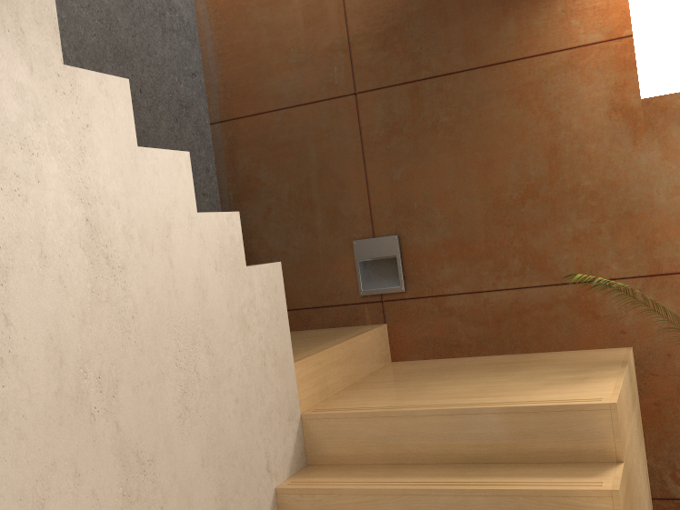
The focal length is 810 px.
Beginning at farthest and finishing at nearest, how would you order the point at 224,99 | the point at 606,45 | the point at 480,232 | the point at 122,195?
1. the point at 224,99
2. the point at 480,232
3. the point at 606,45
4. the point at 122,195

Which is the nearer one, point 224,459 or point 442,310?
point 224,459

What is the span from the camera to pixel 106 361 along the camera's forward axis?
191 cm

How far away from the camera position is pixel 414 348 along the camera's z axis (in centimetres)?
371

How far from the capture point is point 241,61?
396 centimetres

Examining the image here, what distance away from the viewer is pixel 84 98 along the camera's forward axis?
195cm

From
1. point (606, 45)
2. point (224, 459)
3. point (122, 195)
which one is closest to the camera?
point (122, 195)

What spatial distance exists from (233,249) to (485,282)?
4.69 feet

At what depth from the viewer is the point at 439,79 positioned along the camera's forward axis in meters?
3.59

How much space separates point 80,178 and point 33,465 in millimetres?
665

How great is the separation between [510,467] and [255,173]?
6.65ft

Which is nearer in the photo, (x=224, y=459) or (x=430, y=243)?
(x=224, y=459)

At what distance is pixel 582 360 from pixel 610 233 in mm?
555

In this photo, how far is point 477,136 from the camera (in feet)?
11.6

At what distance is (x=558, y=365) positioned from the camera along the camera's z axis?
3.14 metres

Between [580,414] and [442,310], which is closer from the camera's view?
[580,414]

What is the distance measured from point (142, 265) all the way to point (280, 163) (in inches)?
74.6

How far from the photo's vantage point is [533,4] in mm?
3415

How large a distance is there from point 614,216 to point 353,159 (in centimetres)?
118

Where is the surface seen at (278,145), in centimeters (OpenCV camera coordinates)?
(-30, -53, 391)

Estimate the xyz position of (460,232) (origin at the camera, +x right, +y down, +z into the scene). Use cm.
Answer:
(53, -10, 359)

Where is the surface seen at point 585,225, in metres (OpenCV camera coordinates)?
(1.02, -0.12, 3.39)

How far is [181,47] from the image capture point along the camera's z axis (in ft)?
12.7
